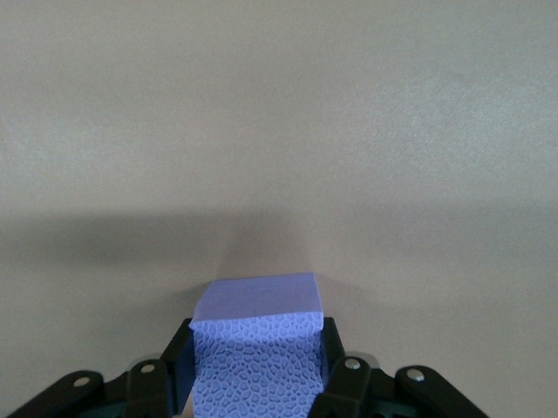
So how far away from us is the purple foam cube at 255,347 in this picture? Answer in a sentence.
The depth of the purple foam cube at 255,347 is 0.141 metres.
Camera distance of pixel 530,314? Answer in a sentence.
From where the picture was taken, pixel 530,314 is about 0.192 metres away.
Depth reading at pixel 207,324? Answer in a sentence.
From the viewpoint of this photo, pixel 207,324 is 0.141 metres away.
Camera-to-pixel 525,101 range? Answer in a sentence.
The camera is separated from pixel 525,101 by 0.182 metres.
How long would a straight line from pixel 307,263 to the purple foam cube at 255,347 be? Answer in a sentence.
The real-world distance between pixel 307,263 and the purple foam cube at 255,347 is approximately 0.067 metres.
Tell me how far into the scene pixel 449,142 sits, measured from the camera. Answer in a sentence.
The range from the camera to pixel 449,142 is 0.186 metres.
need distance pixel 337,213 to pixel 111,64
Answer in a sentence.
From pixel 337,213 to pixel 111,64 it is 0.155 metres.
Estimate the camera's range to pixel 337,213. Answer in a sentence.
Looking through the camera, pixel 337,213 is about 0.192 metres away.
